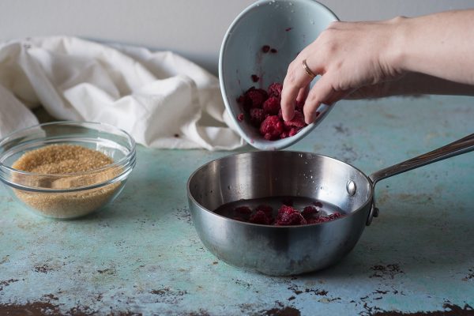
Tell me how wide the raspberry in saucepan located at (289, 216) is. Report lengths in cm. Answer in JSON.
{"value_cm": 2}

